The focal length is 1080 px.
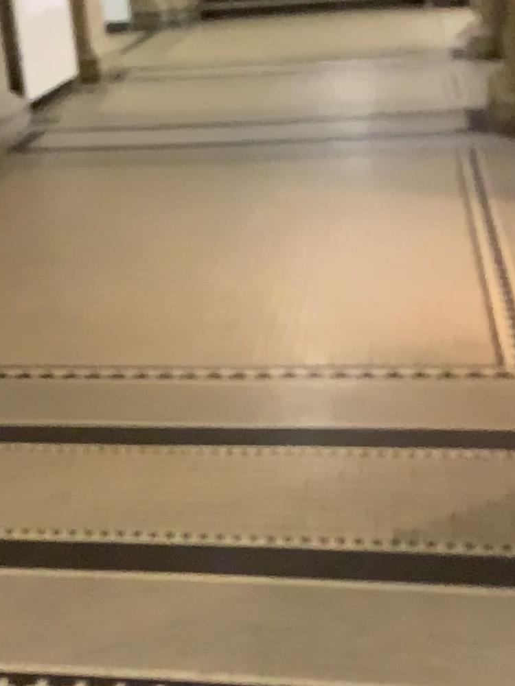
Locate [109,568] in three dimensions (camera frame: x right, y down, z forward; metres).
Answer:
(-0.34, 0.52, 2.47)

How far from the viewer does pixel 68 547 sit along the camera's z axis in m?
2.54

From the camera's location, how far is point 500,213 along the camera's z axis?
4824 mm

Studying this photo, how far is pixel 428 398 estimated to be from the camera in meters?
3.20

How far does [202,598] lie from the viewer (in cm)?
235

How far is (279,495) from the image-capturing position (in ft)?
8.94

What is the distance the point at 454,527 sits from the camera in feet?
8.38

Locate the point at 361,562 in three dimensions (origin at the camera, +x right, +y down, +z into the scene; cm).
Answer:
(23, 49, 244)

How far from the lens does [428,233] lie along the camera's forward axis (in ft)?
15.1

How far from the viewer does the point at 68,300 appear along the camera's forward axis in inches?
162

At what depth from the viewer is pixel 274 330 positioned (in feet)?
12.2
